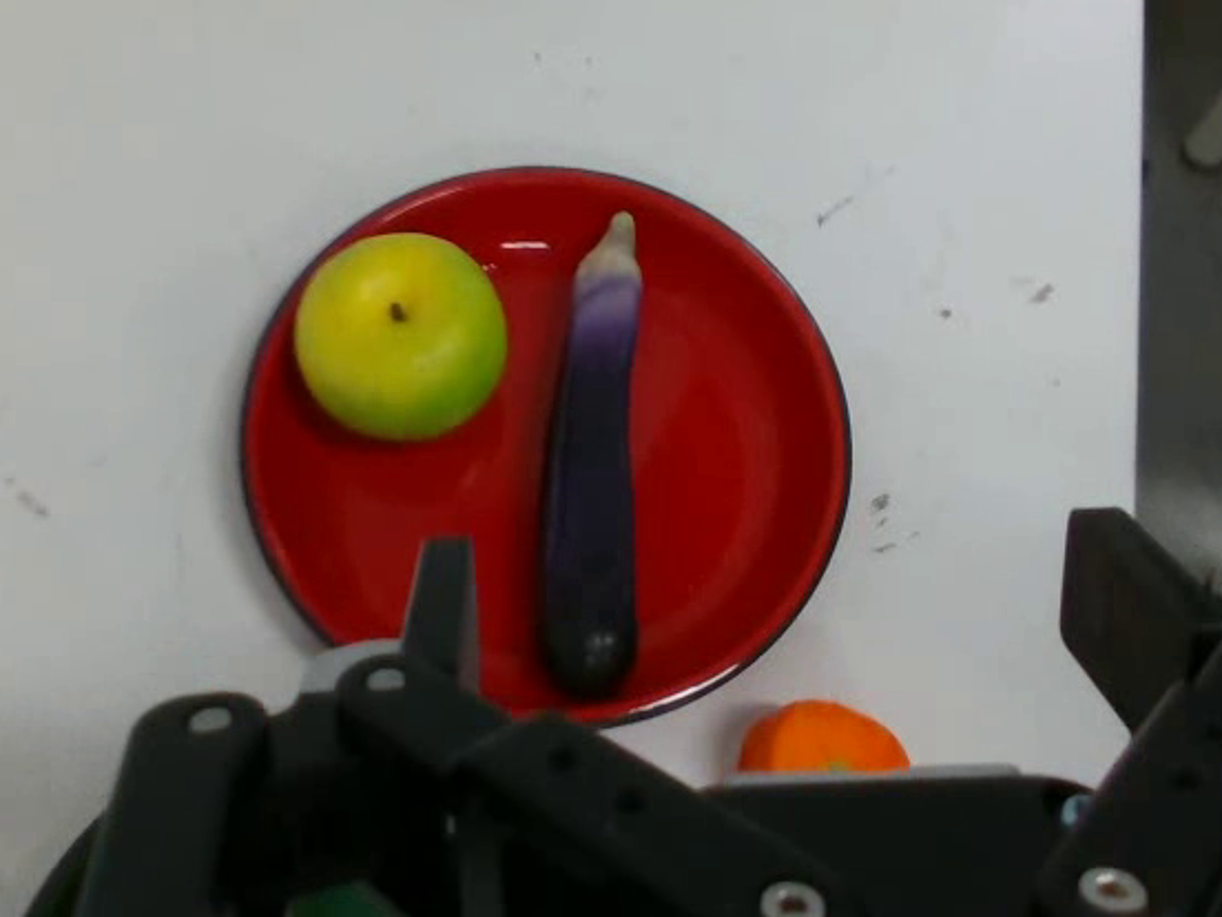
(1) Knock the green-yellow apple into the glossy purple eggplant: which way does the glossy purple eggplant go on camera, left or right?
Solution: right
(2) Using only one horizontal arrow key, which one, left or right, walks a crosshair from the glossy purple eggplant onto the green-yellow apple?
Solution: left
